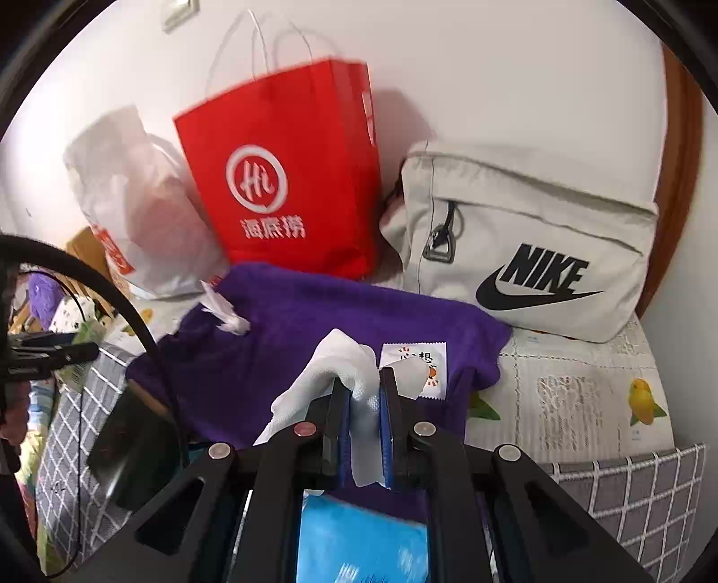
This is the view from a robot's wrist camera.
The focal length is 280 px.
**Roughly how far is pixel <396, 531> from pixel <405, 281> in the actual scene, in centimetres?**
25.7 centimetres

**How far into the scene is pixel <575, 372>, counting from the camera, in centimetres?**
22.6 centimetres

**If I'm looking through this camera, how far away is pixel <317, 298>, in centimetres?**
33.0 centimetres

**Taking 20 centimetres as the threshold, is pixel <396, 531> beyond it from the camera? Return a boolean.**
false

